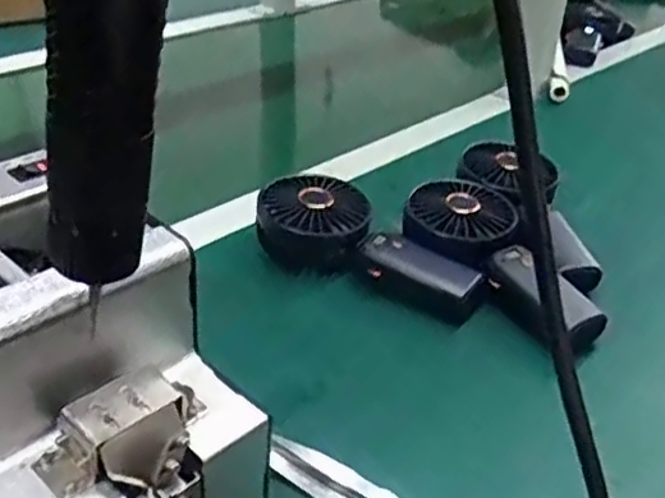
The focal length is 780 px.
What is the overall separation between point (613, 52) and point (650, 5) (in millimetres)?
449

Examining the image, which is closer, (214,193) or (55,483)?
(55,483)

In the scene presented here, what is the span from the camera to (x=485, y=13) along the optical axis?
152.1 cm

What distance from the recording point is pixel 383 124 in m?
1.320

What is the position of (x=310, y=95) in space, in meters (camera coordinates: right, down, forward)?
(-0.038, -0.262, 1.331)

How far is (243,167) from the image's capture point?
51.63 inches

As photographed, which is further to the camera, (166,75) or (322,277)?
(166,75)

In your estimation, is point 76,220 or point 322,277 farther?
point 322,277

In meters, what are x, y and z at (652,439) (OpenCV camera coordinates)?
(0.217, 0.129, 0.521)

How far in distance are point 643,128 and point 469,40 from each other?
2.752 ft

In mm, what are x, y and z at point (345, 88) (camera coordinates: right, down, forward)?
(23, -268, 1307)

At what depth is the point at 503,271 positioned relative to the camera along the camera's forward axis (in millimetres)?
566

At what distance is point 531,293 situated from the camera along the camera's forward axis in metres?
0.552

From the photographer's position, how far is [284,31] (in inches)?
46.63

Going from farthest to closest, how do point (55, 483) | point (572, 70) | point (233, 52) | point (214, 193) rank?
1. point (214, 193)
2. point (233, 52)
3. point (572, 70)
4. point (55, 483)

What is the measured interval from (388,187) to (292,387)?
0.419m

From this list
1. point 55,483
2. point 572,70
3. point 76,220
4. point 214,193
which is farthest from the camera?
point 214,193

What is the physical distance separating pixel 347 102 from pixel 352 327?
2.719 ft

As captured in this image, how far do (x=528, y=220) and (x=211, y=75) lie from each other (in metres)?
0.758

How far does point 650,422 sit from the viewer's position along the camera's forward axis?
0.520 metres

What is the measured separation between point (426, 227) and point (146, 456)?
1.024 feet

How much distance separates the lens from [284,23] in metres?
1.176

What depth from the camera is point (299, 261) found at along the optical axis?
0.601m
